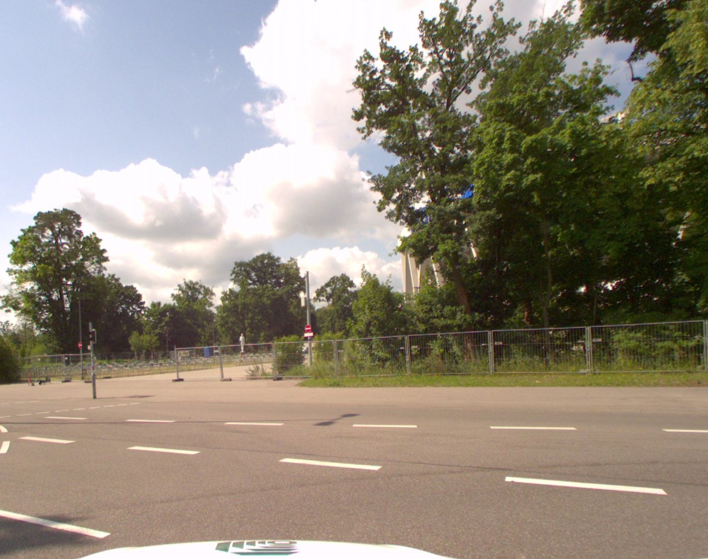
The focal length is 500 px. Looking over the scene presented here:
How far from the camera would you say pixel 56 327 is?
6074cm

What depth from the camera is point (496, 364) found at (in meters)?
24.6

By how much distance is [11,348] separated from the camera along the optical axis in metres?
33.5

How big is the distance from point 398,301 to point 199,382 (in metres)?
11.8

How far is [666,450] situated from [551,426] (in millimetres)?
2667

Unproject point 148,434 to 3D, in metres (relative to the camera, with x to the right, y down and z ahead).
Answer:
(-4.22, 3.13, 9.42)

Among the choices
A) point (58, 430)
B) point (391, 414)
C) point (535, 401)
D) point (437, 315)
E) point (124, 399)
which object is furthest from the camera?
point (437, 315)

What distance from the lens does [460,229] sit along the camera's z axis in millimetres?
24148

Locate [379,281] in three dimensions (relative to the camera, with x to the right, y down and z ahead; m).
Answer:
(1.21, 0.18, 28.82)

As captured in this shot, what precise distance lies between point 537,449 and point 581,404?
709cm

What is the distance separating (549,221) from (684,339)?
738 cm

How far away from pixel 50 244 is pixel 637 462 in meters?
65.3

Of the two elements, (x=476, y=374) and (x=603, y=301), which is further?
(x=603, y=301)

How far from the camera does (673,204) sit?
24.8m

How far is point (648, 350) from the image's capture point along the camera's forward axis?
22324 millimetres

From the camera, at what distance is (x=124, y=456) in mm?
7030

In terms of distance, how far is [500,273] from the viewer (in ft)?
87.6

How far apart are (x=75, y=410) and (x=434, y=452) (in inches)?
493

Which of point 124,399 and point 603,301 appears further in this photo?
point 603,301

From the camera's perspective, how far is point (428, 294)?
2573 cm

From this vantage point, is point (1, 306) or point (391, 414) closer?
point (391, 414)

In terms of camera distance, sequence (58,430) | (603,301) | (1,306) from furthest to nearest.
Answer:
(1,306) > (603,301) > (58,430)

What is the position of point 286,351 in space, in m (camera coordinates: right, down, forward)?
(-4.14, 4.23, 29.44)
